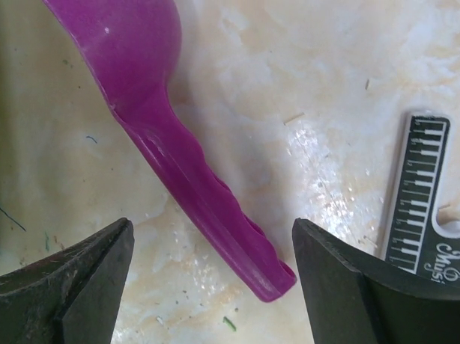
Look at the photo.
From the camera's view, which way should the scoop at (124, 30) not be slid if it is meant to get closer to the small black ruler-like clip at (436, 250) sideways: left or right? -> Left.
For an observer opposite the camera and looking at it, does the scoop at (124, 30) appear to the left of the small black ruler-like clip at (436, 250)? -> No.
